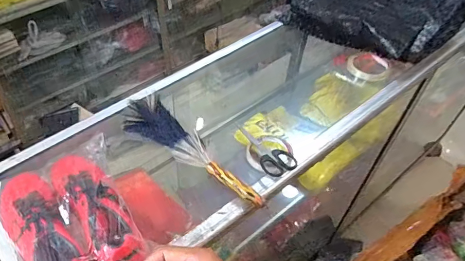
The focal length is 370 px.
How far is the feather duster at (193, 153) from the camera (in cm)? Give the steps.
Edge pixels: (123, 120), (263, 200)
True span ≈ 29.2 cm
Span in pixels = √((263 - 123)² + (200 - 120)²) = 161 px
Depth = focal length × true span / span in pixels = 370 × 29.2 / 161 = 67.1 cm
